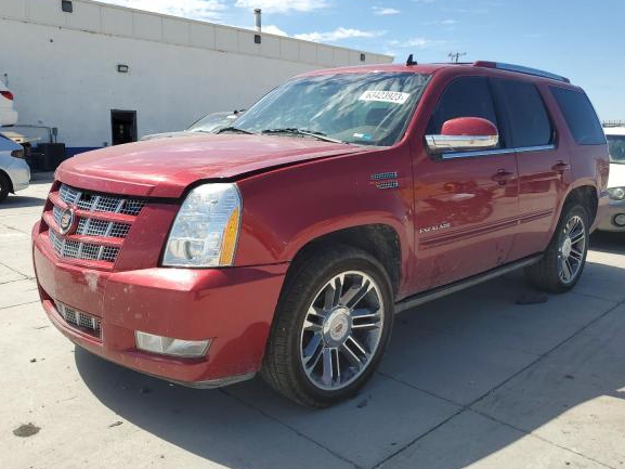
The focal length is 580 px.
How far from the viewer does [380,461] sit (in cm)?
267

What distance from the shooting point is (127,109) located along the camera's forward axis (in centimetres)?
1990

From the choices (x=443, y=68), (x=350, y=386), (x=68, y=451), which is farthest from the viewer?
(x=443, y=68)

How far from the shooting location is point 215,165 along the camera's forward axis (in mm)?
2838

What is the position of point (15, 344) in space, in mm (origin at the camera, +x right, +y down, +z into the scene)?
(-1967, 732, 3859)

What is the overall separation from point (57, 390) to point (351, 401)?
1.64 metres

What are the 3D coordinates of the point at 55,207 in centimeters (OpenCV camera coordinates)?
(-148, -16, 336)

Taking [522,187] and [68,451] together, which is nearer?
[68,451]

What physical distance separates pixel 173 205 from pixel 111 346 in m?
0.75

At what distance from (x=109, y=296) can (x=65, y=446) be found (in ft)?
2.43

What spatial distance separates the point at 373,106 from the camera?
3.73 meters

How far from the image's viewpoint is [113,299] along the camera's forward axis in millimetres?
2667

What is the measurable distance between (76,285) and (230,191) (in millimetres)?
916

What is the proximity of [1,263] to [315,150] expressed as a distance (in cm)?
426

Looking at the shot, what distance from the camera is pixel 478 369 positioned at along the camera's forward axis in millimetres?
3718

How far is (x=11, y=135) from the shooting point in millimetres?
13990

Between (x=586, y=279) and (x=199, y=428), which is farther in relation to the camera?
(x=586, y=279)

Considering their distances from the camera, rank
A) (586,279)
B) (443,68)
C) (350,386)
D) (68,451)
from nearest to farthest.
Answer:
1. (68,451)
2. (350,386)
3. (443,68)
4. (586,279)

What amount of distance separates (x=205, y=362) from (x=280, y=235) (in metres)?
0.67

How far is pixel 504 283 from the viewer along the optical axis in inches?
228

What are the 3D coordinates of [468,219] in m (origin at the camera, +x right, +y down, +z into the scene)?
(1.03, -0.10, 3.82)

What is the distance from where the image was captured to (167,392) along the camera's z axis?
328cm

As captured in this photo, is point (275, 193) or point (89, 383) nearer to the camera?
point (275, 193)
